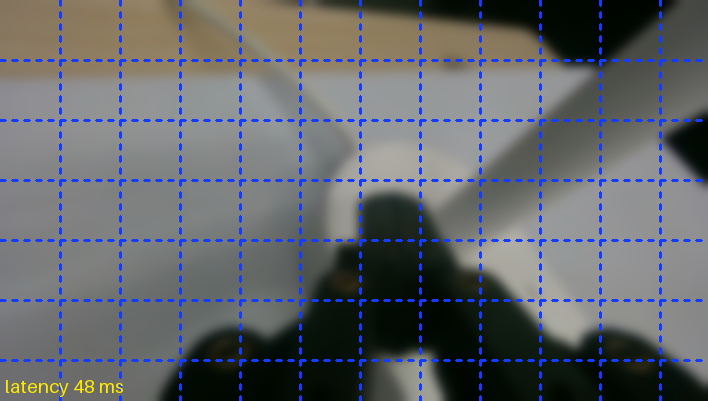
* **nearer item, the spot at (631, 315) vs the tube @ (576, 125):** the tube @ (576, 125)
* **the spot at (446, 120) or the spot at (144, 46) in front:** the spot at (144, 46)
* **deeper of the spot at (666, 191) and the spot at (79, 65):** the spot at (666, 191)
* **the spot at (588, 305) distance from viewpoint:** 8.4 inches
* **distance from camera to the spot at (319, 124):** 7.6 inches
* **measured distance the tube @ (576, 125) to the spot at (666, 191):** 14.2 inches
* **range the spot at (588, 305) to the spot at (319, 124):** 7.4 inches
